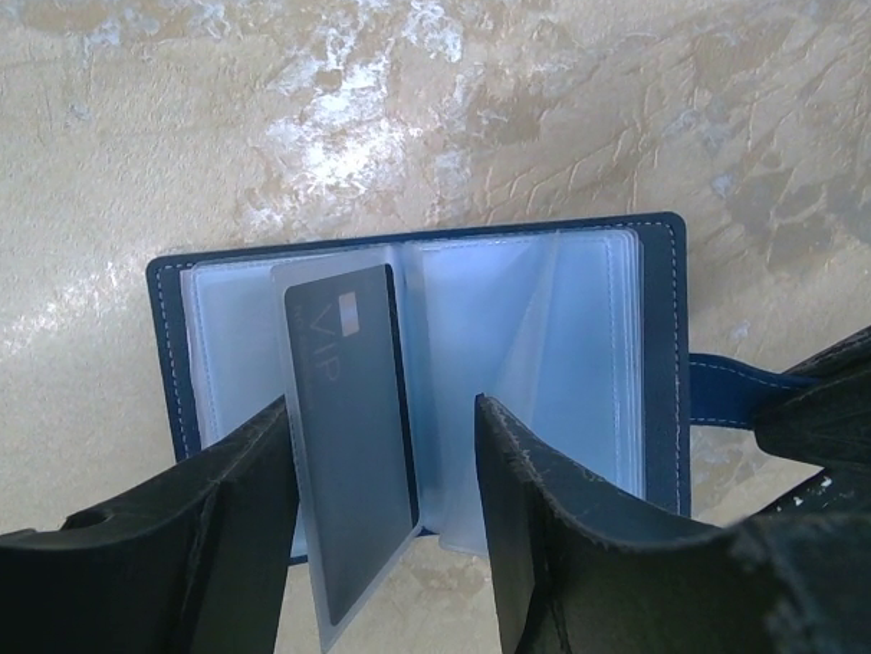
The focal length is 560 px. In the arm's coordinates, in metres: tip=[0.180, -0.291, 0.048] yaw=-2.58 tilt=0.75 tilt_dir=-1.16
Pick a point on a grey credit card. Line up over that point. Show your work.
Grey credit card: at (342, 316)
Where the gripper would land: (385, 397)
Offset right in the picture ≈ -0.013 m
Offset up in the picture ≈ 0.023 m
Picture right, in the arm's axes = (cos(yaw), sin(yaw)) = (cos(-2.58), sin(-2.58)) = (-0.846, -0.533)
Picture up, in the arm's axes = (-sin(yaw), cos(yaw)) = (0.533, -0.846)
Move = offset right × picture right + offset up × picture up = -0.013 × (-0.846, -0.533) + 0.023 × (0.533, -0.846) = (0.023, -0.013) m
Target = tip + move = (0.180, -0.291) + (0.023, -0.013) = (0.203, -0.304) m
Distance to move = √(0.023² + (-0.013)²) = 0.026 m
Lined up before moving (within 0.02 m)? 0.026 ≥ 0.02, so no
